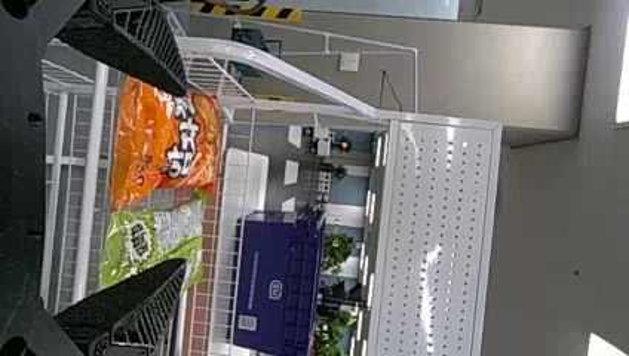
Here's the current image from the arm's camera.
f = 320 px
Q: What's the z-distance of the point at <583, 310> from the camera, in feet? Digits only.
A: 6.2
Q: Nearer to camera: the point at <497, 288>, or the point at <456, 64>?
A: point at <456, 64>
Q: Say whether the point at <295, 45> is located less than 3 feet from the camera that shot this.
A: No
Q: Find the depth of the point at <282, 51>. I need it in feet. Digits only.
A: 7.2
